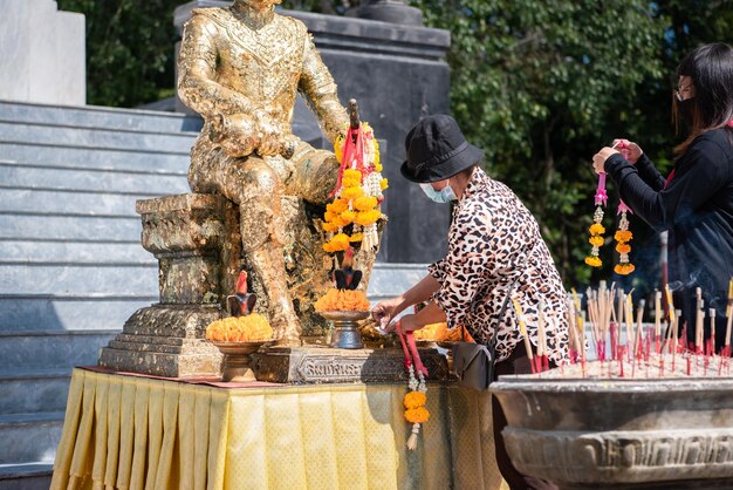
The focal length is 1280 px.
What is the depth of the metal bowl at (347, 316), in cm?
492.6
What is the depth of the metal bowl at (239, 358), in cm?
479.7
